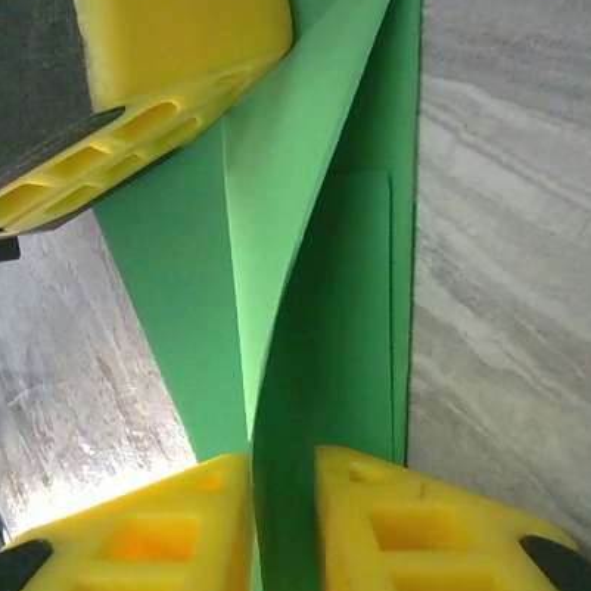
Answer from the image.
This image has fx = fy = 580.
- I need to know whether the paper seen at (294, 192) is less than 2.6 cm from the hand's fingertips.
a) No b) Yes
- a
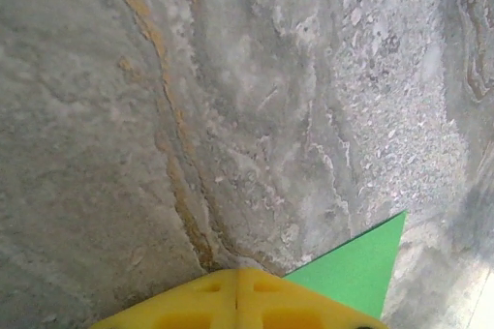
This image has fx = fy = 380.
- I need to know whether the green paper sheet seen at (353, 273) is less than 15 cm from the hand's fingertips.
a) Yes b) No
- a
